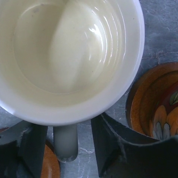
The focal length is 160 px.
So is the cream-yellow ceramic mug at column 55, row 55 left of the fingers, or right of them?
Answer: Left.
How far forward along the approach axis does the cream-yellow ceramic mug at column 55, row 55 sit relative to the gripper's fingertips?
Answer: About 0.019 m.
